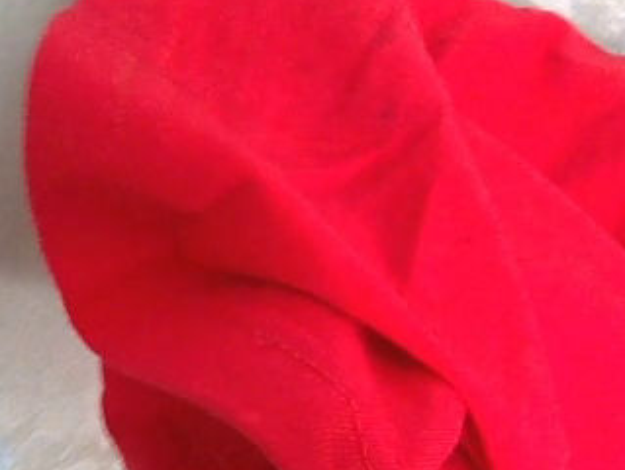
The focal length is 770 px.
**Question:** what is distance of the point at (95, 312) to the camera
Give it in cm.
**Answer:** ~13.7 centimetres

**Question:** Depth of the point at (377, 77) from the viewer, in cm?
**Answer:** ~17.7 centimetres

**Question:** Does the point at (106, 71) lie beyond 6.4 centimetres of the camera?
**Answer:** yes

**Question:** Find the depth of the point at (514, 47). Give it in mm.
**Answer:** ~254 millimetres

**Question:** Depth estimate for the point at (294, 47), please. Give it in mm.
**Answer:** ~180 millimetres

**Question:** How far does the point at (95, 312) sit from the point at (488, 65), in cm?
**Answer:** ~16.2 centimetres

